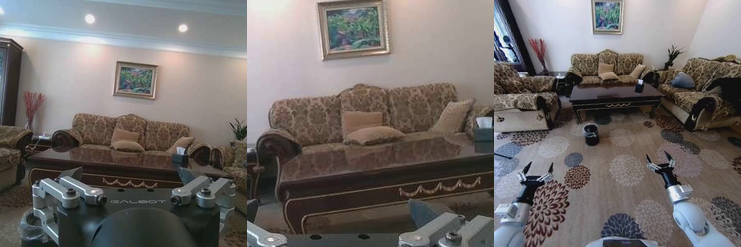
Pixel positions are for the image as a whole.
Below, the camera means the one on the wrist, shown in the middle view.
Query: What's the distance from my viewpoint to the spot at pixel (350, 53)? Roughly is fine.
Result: around 3.9 m
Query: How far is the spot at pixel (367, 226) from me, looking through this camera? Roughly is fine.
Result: around 2.3 m
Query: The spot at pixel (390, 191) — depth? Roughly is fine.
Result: around 1.8 m
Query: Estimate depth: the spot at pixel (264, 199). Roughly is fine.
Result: around 2.9 m
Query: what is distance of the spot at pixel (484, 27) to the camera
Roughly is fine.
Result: around 4.2 m
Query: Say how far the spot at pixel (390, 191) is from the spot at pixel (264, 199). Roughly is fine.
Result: around 1.6 m
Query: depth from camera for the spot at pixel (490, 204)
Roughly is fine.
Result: around 2.6 m
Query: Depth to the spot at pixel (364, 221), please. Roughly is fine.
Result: around 2.4 m
